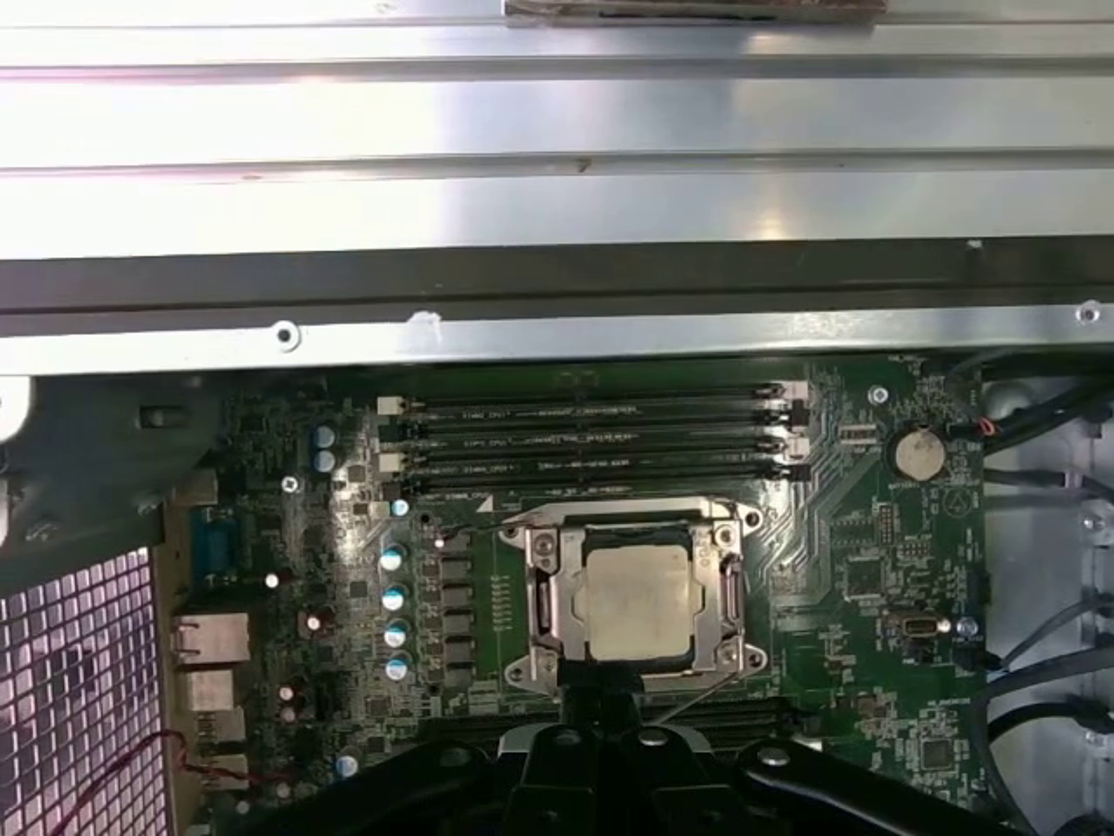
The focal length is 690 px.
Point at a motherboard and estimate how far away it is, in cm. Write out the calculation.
Position in the image: (423, 539)
Edges: (187, 605), (984, 575)
Size in the image = √((984 - 187)² + (605 - 575)²) = 798 px
True size ≈ 30.5 cm
Distance = focal length · true size / size in the image = 690 · 30.5 / 798 = 26.4 cm
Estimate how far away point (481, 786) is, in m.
0.105
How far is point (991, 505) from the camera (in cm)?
29.4
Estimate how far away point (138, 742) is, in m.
0.213
